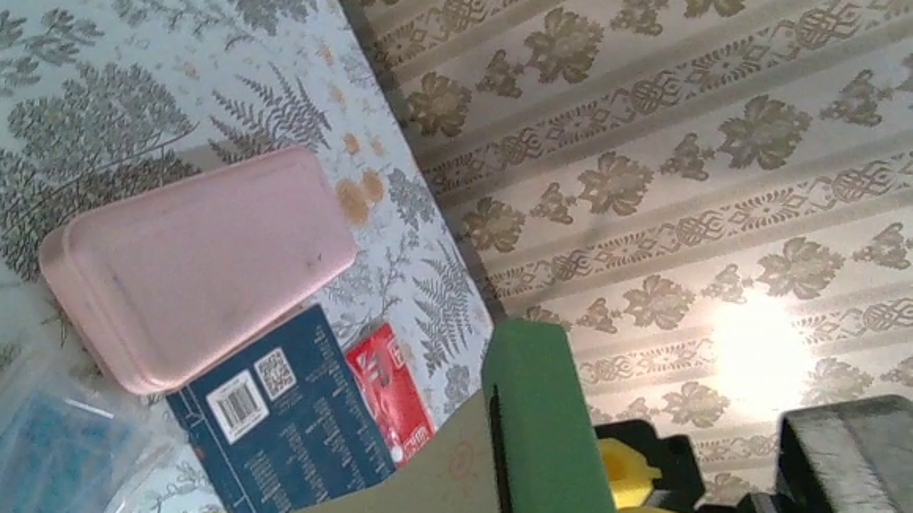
### Hit the pink oblong box near (166, 277) sideways toward the farthest side edge of the frame. Which way is that, right or left?
right

### If you stood in front of the camera facing into its lens, which hand would be on the side of the pink oblong box near (166, 277): right or left?
right

